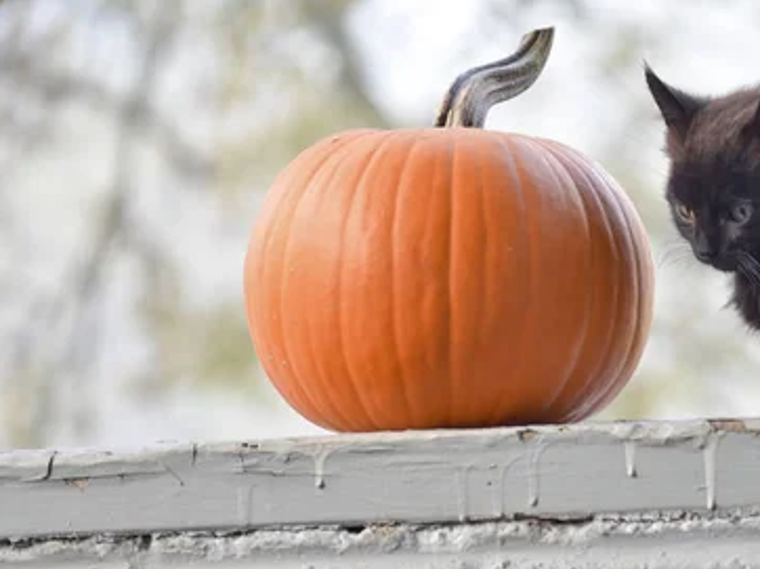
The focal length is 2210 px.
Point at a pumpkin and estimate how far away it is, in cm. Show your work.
Pixel: (450, 274)
Edges: (244, 294), (647, 248)
Span in pixels = √((647 − 244)² + (294 − 248)²) = 406 px
Physical span ≈ 19.4 cm
Depth = focal length × physical span ÷ span in pixels = 2210 × 19.4 ÷ 406 = 105.6 cm
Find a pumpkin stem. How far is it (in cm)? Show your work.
Pixel: (496, 82)
Edges: (437, 124), (553, 38)
Span in pixels = √((553 − 437)² + (124 − 38)²) = 144 px
Physical span ≈ 7.7 cm
Depth = focal length × physical span ÷ span in pixels = 2210 × 7.7 ÷ 144 = 118.2 cm
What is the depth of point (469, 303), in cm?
103.7
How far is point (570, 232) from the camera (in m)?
1.062
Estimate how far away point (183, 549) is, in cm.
94.0
